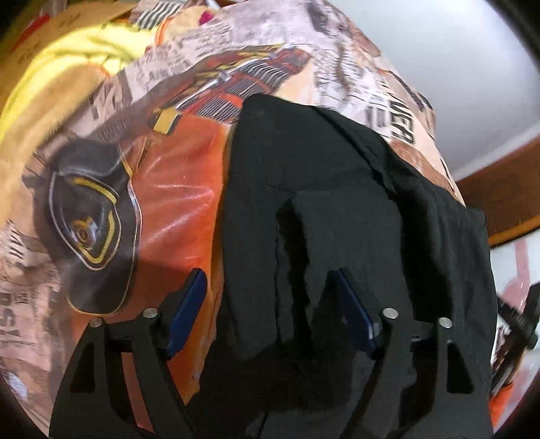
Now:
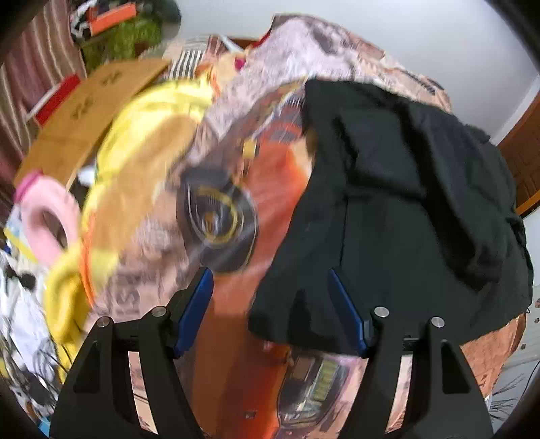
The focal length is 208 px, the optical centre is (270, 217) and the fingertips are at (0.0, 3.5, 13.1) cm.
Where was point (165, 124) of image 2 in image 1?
[60, 77]
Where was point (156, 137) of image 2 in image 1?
[42, 95]
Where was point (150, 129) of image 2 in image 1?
[42, 84]
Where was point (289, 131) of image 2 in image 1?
[231, 105]
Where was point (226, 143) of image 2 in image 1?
[140, 107]
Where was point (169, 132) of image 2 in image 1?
[58, 89]
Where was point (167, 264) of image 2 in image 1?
[35, 282]
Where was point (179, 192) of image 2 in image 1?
[37, 188]
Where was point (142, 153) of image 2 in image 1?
[20, 118]
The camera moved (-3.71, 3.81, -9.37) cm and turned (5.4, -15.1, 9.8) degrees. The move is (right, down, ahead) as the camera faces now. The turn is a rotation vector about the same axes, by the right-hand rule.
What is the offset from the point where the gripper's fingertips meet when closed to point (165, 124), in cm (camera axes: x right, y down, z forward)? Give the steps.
In image 1: (60, 77)
Lens distortion: too large to triangulate
Depth by eye ≈ 22.1 cm
Right of the camera ≈ -13.4 cm
Down from the camera ≈ -11.9 cm
Offset = (right, down, depth) - fingertips = (-13.4, -11.9, 22.1) - (0.0, 3.5, 13.1) = (-13.4, -15.4, 9.0) cm
Between the fingers? no
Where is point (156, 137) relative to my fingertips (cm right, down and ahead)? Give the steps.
In image 1: (42, 95)
Lens distortion: too large to triangulate
Depth by eye ≈ 21.1 cm
Right of the camera ≈ -13.9 cm
Down from the camera ≈ -9.8 cm
Offset = (right, down, depth) - fingertips = (-13.9, -9.8, 21.1) - (0.0, 3.5, 13.1) = (-13.9, -13.3, 8.0) cm
Between the fingers? no
